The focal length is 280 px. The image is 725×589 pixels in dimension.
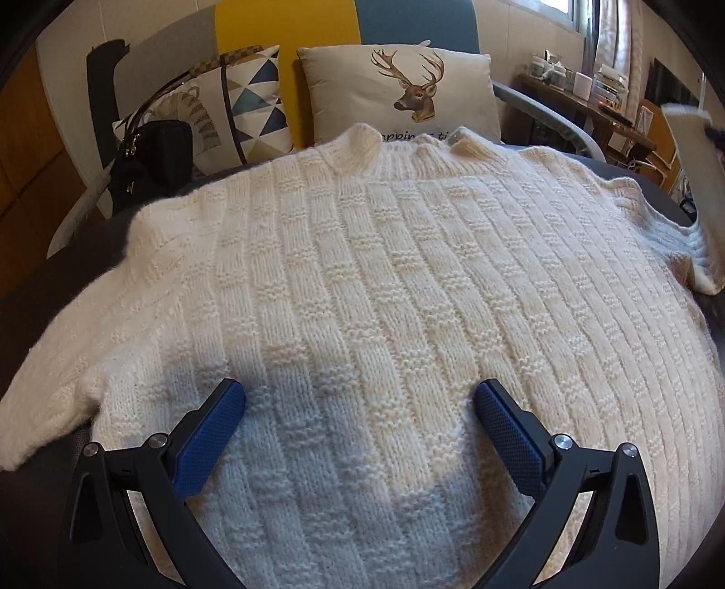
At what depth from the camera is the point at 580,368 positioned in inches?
3.88

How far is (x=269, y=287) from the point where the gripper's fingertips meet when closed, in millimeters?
61

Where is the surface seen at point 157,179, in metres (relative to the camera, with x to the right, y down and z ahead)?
(-0.416, -0.256, 0.430)

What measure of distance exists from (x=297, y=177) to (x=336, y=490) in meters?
0.19

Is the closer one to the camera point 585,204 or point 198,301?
point 198,301

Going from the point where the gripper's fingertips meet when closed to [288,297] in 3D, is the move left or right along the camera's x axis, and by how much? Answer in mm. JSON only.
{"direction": "left", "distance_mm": 32}

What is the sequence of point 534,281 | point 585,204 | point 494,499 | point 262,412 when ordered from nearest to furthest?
1. point 494,499
2. point 262,412
3. point 534,281
4. point 585,204

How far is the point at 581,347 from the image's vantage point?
104mm

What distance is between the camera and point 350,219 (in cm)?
16.1

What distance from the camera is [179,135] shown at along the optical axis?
419mm

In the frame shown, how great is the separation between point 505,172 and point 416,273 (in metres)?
0.14

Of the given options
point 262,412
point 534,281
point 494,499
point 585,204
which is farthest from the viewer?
point 585,204

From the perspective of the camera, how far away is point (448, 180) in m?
0.18

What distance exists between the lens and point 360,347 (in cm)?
11.4

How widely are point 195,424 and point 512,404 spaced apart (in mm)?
105

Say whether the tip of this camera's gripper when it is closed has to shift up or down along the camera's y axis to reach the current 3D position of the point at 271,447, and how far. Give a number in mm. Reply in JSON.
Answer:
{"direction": "down", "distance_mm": 19}

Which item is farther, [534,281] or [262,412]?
[534,281]

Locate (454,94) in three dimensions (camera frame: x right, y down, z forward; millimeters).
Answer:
(233, -501, 503)

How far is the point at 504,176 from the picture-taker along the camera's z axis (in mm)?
188

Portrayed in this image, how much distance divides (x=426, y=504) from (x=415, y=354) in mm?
60

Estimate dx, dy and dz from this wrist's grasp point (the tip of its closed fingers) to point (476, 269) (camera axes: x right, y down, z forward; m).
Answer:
(0.063, -0.052, 0.005)

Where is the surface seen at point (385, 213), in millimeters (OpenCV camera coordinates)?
(17, -54, 162)

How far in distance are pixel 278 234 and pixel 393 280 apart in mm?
75

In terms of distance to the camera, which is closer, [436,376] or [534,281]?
[436,376]

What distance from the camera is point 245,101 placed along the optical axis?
456 millimetres

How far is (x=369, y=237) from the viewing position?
152mm

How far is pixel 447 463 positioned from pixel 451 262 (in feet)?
0.32
